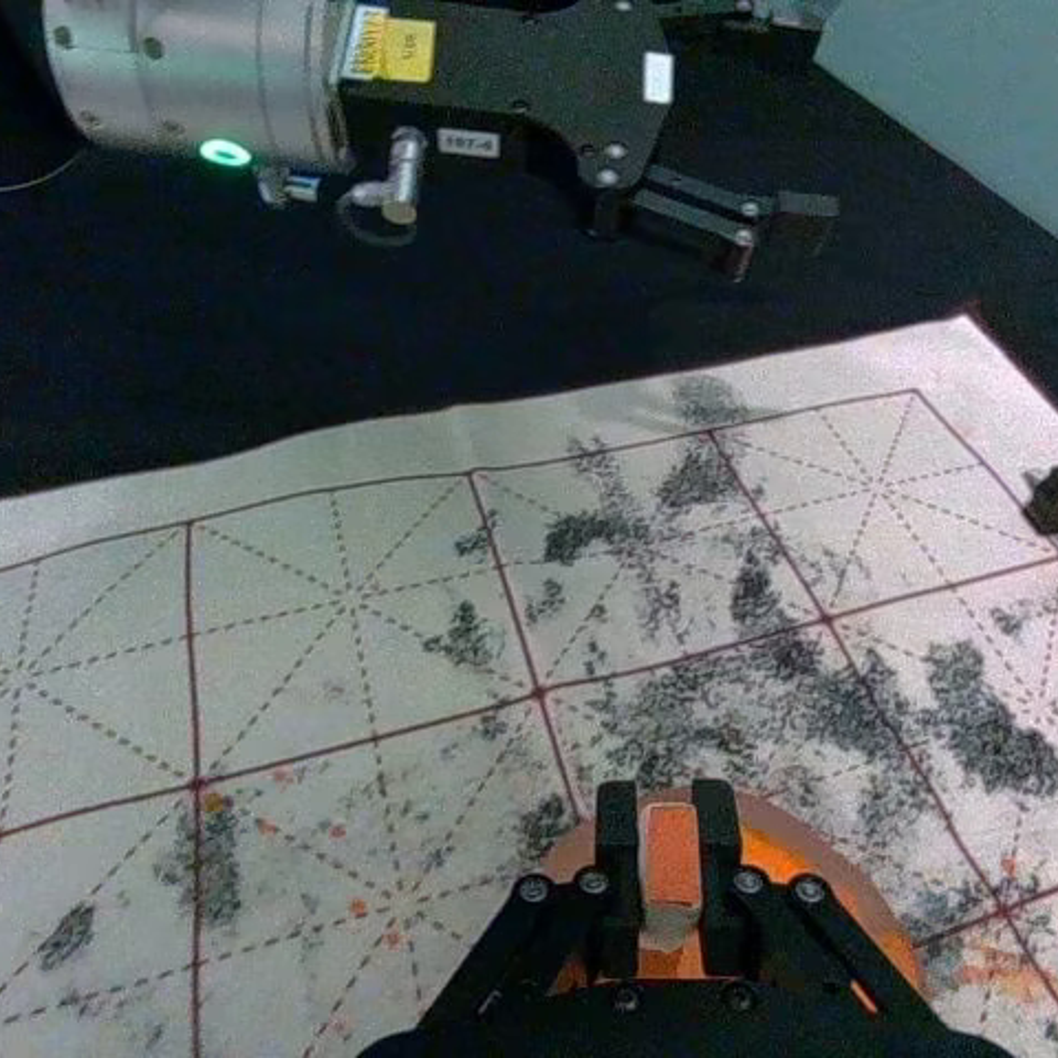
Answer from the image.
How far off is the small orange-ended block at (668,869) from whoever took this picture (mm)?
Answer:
Approximately 140 mm.
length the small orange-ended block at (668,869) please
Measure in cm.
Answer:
Roughly 2.5 cm.
